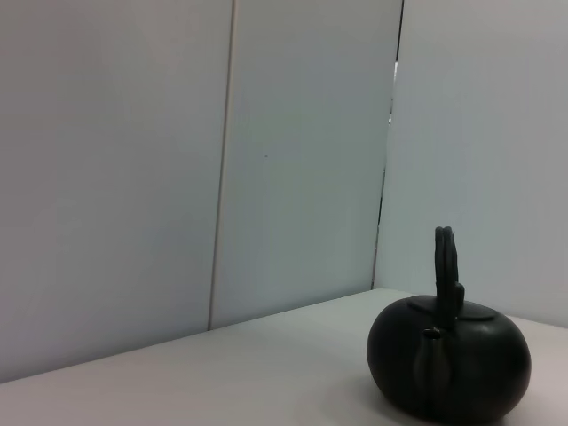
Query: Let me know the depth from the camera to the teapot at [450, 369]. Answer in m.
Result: It's about 0.397 m away.
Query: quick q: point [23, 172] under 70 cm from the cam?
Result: Yep.
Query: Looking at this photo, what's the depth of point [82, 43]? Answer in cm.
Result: Looks like 46.5 cm.
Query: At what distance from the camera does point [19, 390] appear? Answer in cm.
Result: That's 44.0 cm.
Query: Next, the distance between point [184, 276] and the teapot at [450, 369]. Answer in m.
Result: About 0.303 m, straight-line.
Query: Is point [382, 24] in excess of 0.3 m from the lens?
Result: Yep.
